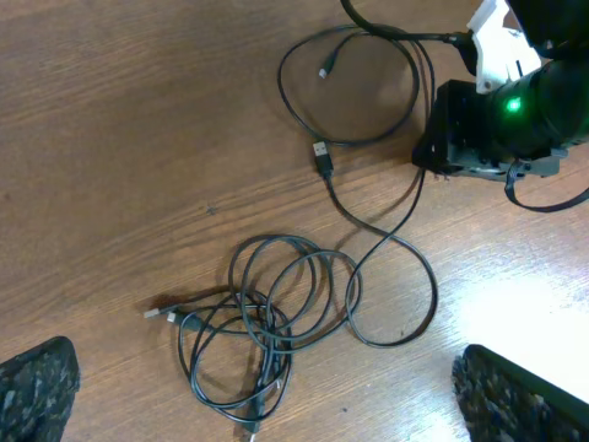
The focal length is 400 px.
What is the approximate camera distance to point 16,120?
34.8 centimetres

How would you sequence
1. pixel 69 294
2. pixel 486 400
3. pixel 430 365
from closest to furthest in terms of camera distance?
pixel 486 400, pixel 69 294, pixel 430 365

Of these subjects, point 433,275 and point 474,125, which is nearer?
point 474,125

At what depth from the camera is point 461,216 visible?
0.410m

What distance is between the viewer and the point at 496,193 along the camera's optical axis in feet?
1.380

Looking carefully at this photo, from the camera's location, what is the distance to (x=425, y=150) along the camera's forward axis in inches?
14.81

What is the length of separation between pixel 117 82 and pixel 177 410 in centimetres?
30.4

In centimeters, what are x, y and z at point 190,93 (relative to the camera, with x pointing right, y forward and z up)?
(-10.0, 38.0, 12.3)

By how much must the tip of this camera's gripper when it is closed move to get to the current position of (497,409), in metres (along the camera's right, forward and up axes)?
(0.047, -0.012, -0.005)

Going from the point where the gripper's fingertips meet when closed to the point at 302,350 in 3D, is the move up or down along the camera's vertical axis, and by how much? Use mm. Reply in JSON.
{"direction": "down", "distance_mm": 81}

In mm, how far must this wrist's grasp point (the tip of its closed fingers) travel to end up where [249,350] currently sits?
274

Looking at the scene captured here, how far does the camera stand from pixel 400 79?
1.385 ft

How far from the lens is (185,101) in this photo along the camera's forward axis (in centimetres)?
37.8

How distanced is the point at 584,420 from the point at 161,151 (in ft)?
1.183

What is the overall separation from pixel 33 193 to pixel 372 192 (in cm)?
31.3

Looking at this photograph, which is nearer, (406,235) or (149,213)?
(149,213)

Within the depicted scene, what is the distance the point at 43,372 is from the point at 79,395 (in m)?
0.302

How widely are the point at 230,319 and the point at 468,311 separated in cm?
23.1

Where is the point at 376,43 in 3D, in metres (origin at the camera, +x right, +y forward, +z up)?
(0.086, 0.423, 0.187)

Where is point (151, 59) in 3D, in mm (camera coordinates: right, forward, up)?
(-139, 379, 157)

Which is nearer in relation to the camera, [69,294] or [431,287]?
[69,294]

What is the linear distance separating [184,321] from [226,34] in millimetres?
280

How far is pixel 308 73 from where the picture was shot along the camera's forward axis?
15.95 inches

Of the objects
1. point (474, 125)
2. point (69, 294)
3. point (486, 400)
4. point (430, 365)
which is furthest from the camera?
point (430, 365)

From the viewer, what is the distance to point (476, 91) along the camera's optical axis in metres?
0.315

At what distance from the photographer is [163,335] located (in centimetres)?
34.3

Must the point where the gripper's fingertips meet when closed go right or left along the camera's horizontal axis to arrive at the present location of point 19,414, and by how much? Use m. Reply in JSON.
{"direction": "left", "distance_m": 0.046}
